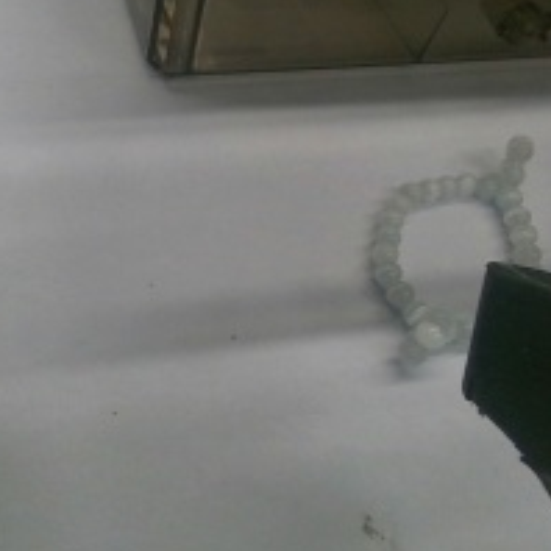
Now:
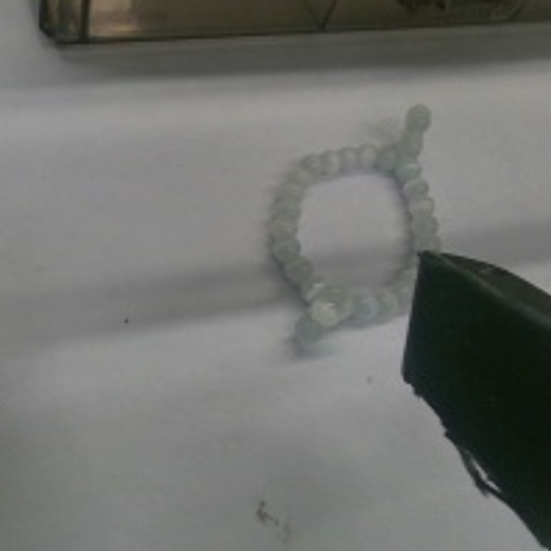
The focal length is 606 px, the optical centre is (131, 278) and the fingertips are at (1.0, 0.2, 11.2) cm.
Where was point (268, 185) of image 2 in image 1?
[367, 211]
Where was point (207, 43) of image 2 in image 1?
[303, 74]
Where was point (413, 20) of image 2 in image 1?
[512, 52]
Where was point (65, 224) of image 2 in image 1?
[173, 244]
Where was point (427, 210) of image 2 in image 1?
[529, 238]
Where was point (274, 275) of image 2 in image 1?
[375, 299]
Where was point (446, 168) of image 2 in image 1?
[550, 198]
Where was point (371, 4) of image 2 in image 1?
[470, 36]
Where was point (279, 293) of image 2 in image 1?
[381, 316]
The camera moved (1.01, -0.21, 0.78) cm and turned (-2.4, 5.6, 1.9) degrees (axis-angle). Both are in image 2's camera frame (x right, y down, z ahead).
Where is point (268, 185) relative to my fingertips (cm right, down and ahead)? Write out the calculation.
Same point in image 1: (367, 211)
Lens distortion: small
Without the rotation = (367, 211) rotated by (2.4, -5.6, -1.9) degrees = (300, 181)
Parallax in x = 300 - 268 = 32 px
Pixels from centre = 300 - 131 = 169 px
Depth = (focal length × move right - pixels from centre × move ahead) / parallax = (606 × 1.01 - 169 × 0.78) / 32 = (612.06 - 131.82) / 32 = 480.24 / 32 = 15.0 cm
Right of the camera = (x - centre x) × depth / focal length = (268 - 131) × 15.0 / 606 = 3.4 cm
Down from the camera = (y - centre y) × depth / focal length = (185 - 278) × 15.0 / 606 = -2.3 cm
Offset = (right, down, depth) - fingertips = (3.4, -2.3, 15.0) - (1.0, 0.2, 11.2) = (2.4, -2.5, 3.8) cm
Between the fingers? no
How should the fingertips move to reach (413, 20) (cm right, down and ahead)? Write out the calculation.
Same point in image 1: (512, 52)
Lens distortion: small, but the shift is too small to rely on once the turn is undone
Depth by eye ≈ 18.2 cm
Right of the camera = (x - centre x) × depth / focal length = (413 - 131) × 18.2 / 606 = 8.5 cm
Down from the camera = (y - centre y) × depth / focal length = (20 - 278) × 18.2 / 606 = -7.7 cm
Offset = (right, down, depth) - fingertips = (8.5, -7.7, 18.2) - (1.0, 0.2, 11.2) = (7.5, -7.9, 7.0) cm
Between the fingers? no
